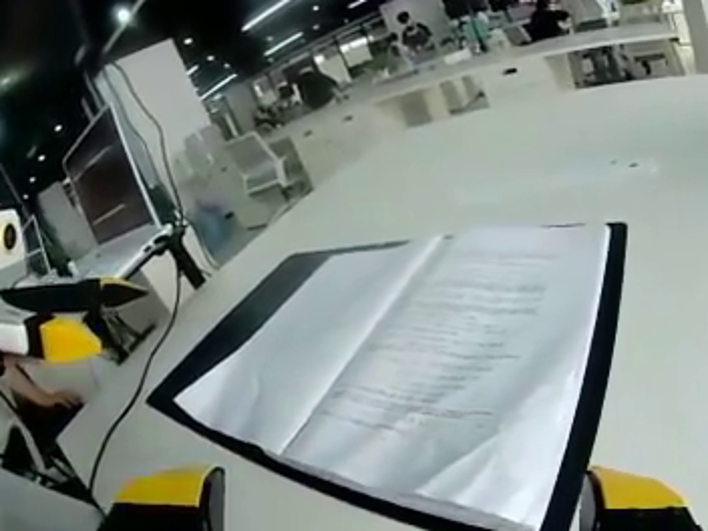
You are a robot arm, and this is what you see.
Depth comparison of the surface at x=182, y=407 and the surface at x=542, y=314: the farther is the surface at x=182, y=407.
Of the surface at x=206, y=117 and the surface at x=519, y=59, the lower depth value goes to the surface at x=519, y=59.
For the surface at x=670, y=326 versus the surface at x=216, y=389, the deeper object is the surface at x=216, y=389.
